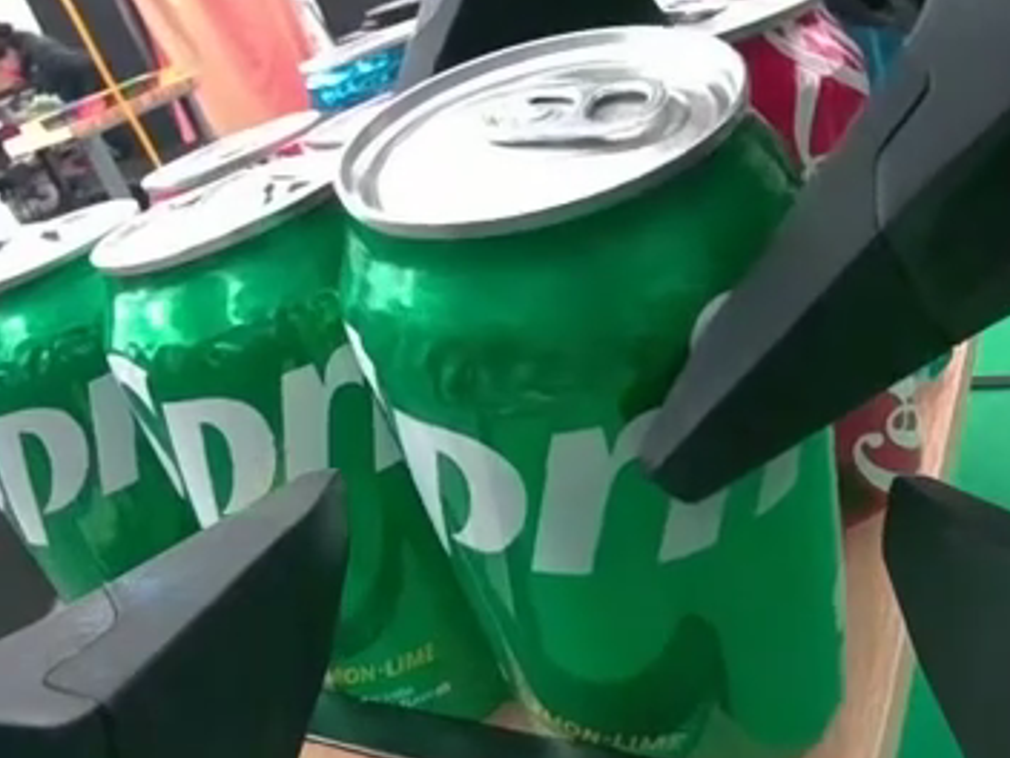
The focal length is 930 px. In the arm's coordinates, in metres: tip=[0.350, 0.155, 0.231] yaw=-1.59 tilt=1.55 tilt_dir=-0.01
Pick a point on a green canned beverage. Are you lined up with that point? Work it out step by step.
Green canned beverage: pixel (569, 400)
Where the gripper would land if lowered vertically: below the image
Offset right in the image ≈ -0.002 m
Offset up in the image ≈ 0.011 m
Image right, in the arm's axes = (cos(yaw), sin(yaw)) = (cos(-1.59), sin(-1.59)) = (-0.019, -1.000)
Image up, in the arm's axes = (-sin(yaw), cos(yaw)) = (1.000, -0.019)
Move = offset right · image right + offset up · image up = -0.002 · (-0.019, -1.000) + 0.011 · (1.000, -0.019) = (0.011, 0.002) m
Target = tip + move = (0.350, 0.155) + (0.011, 0.002) = (0.361, 0.157) m
Distance to move = √(0.011² + 0.002²) = 0.011 m
Lined up (within 0.02 m)? 0.011 < 0.02, so yes
